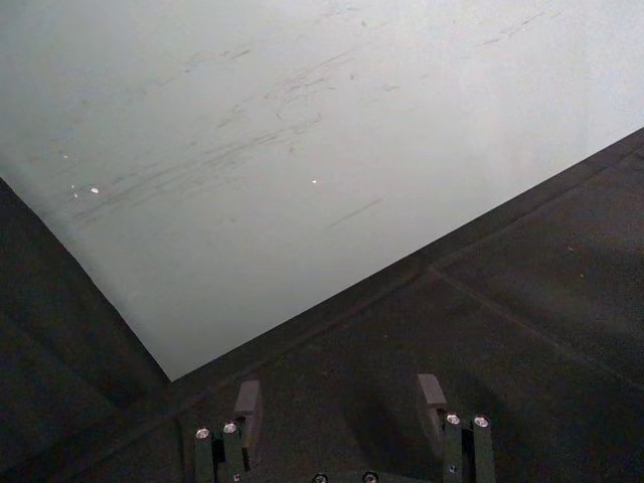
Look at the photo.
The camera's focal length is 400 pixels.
- nearer item, the spot at x=92, y=185 vs the spot at x=323, y=426: the spot at x=323, y=426
- the spot at x=327, y=119 distance from lens: 685 mm
- farthest of the spot at x=553, y=231 and the spot at x=99, y=358: the spot at x=99, y=358
- the spot at x=155, y=360 distance from viewpoint: 714 mm
- depth of the spot at x=303, y=168: 696 mm
